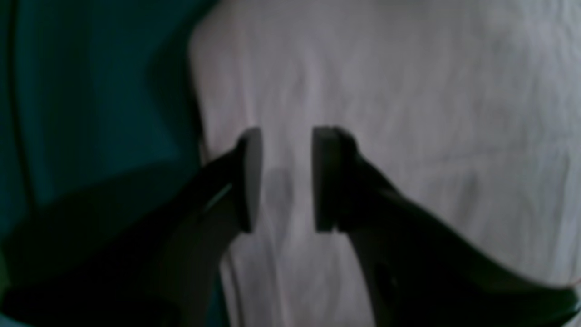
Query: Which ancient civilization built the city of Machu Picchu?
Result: The Inca built Machu Picchu.
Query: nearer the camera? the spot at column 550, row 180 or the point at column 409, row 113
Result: point at column 409, row 113
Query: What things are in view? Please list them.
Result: Two dark gripper fingers, a pale greyish-pink surface with light lines, and a dark teal area.
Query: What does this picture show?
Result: It shows a gripper's two dark fingers over a pale, cloth-like surface beside a dark teal area.
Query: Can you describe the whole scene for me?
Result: Two dark gripper fingers reach in from the bottom of the view, over a pale greyish-pink surface that looks soft, like cloth, with lighter lines running across it. A dark teal area with faint streaks fills the left side. The picture is quite blurry, so fine details are hard to make out.
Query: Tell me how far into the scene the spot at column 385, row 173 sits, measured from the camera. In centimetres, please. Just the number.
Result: 15.7
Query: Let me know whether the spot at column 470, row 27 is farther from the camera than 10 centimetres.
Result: Yes
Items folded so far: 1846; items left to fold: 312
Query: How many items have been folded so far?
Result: 1846 items have been folded so far.
